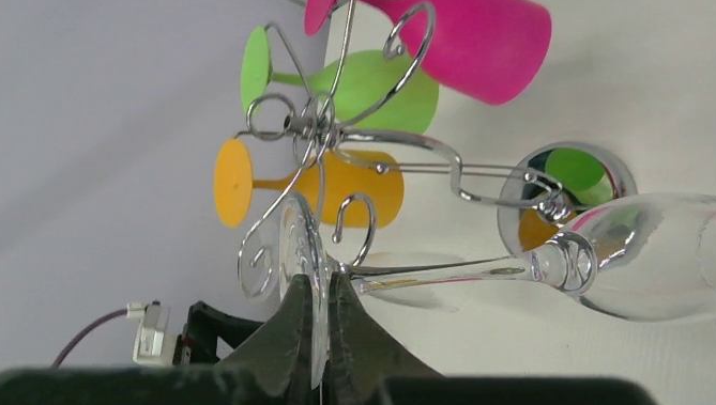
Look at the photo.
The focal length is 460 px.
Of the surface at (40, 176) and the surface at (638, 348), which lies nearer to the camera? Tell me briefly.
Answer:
the surface at (638, 348)
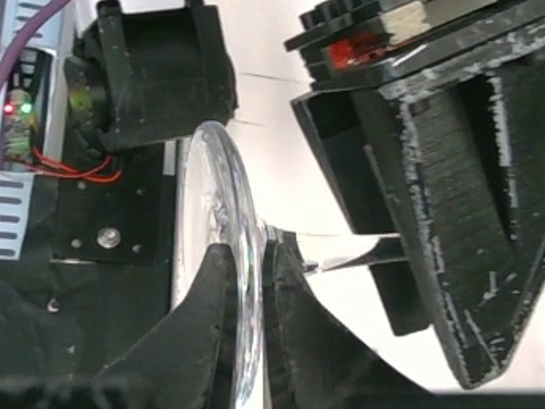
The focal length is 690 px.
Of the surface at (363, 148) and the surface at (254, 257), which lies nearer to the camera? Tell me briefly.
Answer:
the surface at (254, 257)
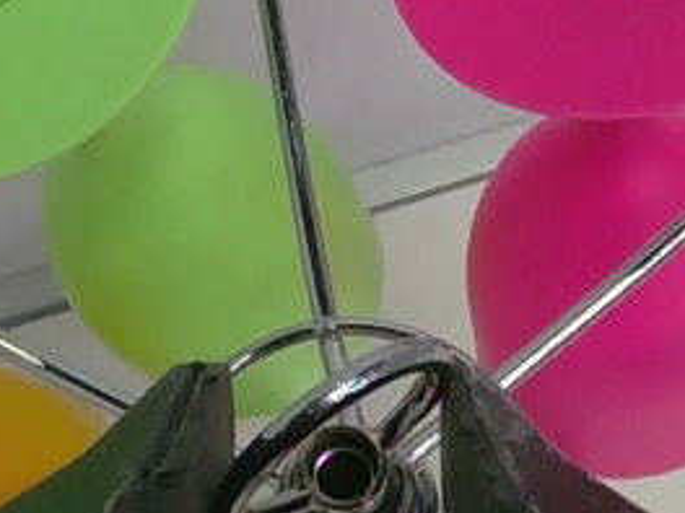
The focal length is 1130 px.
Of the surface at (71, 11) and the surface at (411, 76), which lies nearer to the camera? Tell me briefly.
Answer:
the surface at (71, 11)
